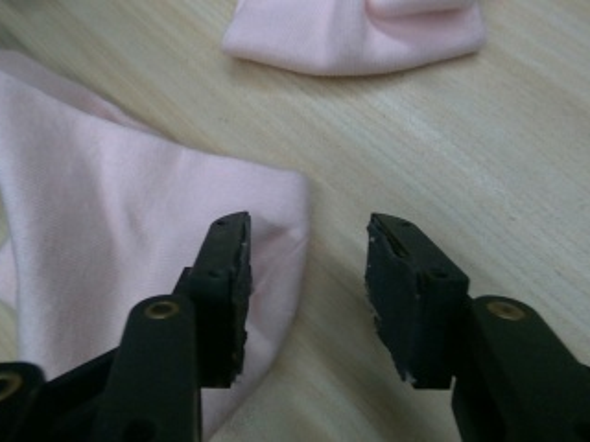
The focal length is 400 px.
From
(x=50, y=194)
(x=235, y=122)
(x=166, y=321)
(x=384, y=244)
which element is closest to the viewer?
(x=166, y=321)

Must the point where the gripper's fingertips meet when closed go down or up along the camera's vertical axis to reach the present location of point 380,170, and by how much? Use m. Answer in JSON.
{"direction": "up", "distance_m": 0.022}

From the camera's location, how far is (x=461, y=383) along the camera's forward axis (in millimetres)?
71

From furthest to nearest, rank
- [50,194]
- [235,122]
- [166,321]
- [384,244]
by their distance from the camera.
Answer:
[235,122], [50,194], [384,244], [166,321]

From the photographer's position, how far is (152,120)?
0.445 feet

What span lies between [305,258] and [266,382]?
1.48 inches

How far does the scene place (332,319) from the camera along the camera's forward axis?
11.7 centimetres

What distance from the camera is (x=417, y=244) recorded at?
0.273 feet

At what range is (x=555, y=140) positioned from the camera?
0.393ft

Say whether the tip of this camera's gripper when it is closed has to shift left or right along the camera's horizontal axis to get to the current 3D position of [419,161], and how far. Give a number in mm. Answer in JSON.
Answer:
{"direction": "right", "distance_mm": 35}

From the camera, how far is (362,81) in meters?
0.129

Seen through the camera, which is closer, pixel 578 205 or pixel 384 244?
pixel 384 244

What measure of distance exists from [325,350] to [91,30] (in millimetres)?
142

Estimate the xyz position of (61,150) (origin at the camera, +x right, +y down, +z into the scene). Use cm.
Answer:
(-6.5, -2.0, 10.7)

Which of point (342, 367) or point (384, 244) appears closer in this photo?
point (384, 244)

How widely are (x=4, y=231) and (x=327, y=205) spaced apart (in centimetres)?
11.1

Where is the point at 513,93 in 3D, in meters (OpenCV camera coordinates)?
(0.066, -0.039, 0.124)

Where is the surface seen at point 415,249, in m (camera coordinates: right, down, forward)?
(0.024, 0.006, 0.081)

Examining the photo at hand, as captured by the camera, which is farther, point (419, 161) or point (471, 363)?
point (419, 161)

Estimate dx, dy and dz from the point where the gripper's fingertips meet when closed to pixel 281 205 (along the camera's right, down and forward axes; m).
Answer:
(-0.007, -0.011, 0.006)

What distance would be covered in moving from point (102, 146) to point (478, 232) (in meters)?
0.109

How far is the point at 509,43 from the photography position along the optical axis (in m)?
0.127

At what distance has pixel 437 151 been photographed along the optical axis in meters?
0.123

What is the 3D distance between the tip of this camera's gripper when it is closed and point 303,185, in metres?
0.019

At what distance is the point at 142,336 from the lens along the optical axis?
61 millimetres

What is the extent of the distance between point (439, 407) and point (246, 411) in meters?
0.054

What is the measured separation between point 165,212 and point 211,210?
1.5 cm
